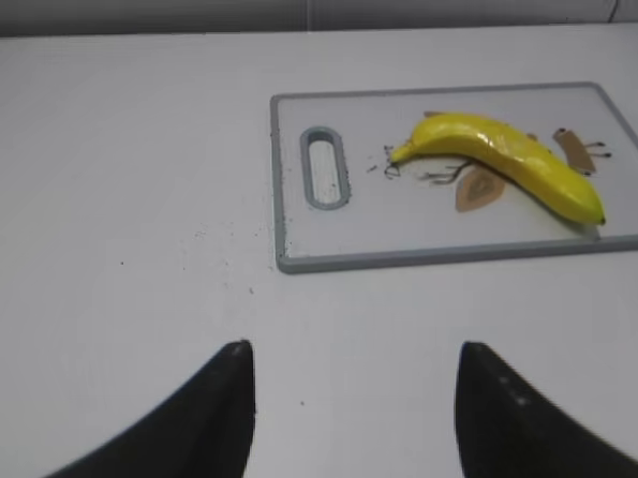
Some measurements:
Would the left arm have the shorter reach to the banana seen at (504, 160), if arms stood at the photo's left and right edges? No.
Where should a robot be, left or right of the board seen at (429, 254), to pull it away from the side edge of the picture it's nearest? Left.
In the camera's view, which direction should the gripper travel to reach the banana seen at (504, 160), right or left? Right.
